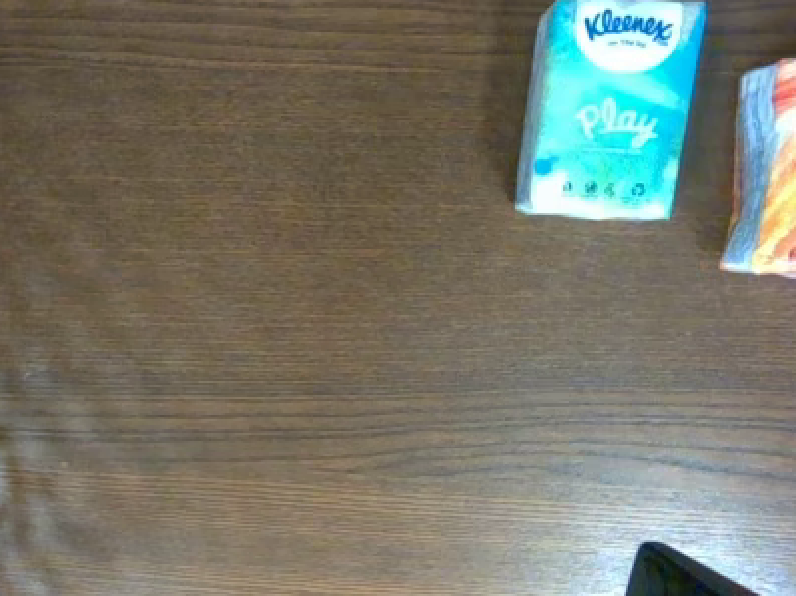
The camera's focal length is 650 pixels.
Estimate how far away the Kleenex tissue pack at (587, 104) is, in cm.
22.6
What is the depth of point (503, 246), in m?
0.269
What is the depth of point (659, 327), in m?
0.270
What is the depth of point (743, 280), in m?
0.264
